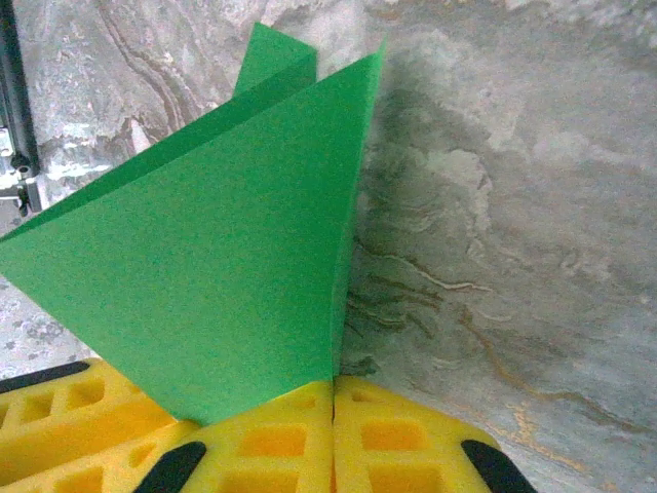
In the plane perpendicular to the gripper's axis, the tool must move to align with the green paper at [197, 269] by 1.1 inches to the left and 1.3 inches up.
